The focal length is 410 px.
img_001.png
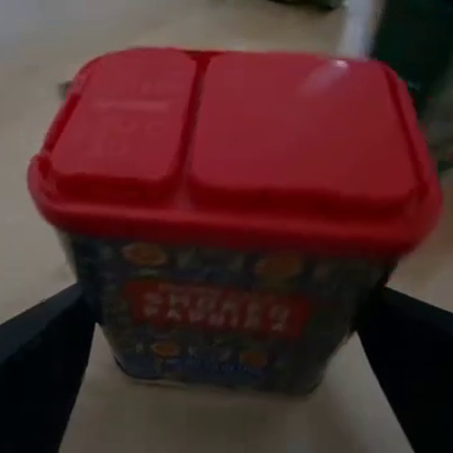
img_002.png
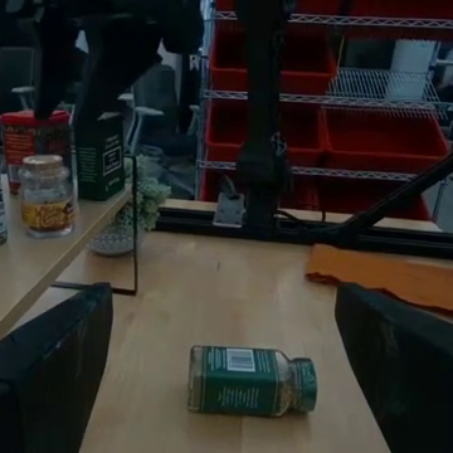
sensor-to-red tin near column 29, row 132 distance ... 38.0 cm.
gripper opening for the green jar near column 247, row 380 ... 5.6 cm.
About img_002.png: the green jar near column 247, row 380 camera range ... 33.4 cm.
